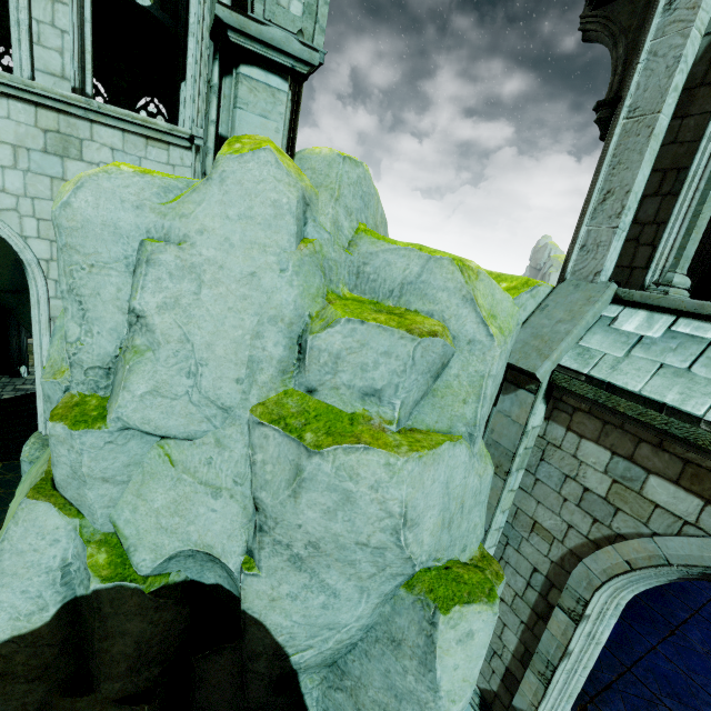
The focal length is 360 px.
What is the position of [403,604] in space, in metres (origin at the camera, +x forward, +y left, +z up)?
(4.09, -0.56, -2.87)

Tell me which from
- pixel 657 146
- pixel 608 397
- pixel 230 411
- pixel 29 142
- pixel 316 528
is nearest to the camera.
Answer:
pixel 316 528

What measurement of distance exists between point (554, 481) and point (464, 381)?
96.9 inches

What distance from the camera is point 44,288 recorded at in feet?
24.8

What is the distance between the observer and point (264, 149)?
395 cm

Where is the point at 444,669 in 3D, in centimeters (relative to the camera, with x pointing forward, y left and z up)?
(377, -95, -333)

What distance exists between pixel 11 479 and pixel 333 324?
2364 centimetres

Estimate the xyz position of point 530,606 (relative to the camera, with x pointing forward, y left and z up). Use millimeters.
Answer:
(5719, -2815, -4030)

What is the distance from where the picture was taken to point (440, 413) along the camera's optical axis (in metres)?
4.51

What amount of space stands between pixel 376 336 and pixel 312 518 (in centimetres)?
204

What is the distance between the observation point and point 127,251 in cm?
406

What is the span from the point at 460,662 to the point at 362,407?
2.92 meters

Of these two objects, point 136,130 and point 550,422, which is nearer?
point 550,422

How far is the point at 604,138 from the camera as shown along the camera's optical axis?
224 inches

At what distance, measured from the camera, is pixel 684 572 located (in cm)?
413

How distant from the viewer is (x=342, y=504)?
3.58 metres

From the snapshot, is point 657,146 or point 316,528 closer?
point 316,528

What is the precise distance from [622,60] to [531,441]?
233 inches

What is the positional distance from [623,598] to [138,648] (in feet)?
20.8

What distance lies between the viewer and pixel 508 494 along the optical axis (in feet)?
19.4

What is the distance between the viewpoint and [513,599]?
236 inches

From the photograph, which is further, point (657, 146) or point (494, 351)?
point (657, 146)

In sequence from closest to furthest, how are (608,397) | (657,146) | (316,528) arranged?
(316,528)
(608,397)
(657,146)
